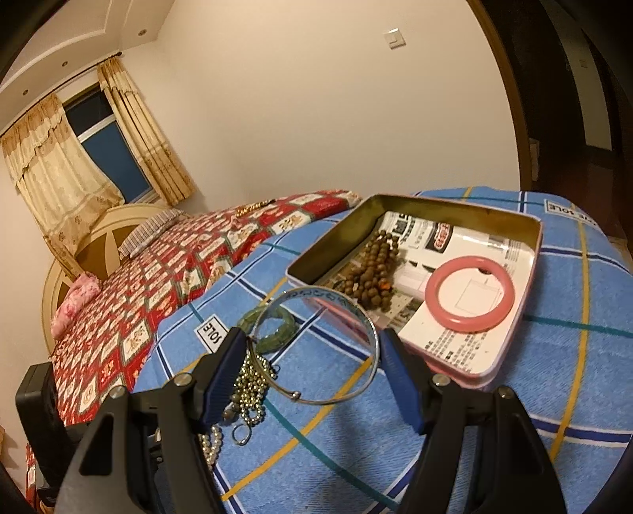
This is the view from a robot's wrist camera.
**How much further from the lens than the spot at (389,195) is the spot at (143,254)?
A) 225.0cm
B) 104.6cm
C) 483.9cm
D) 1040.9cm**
B

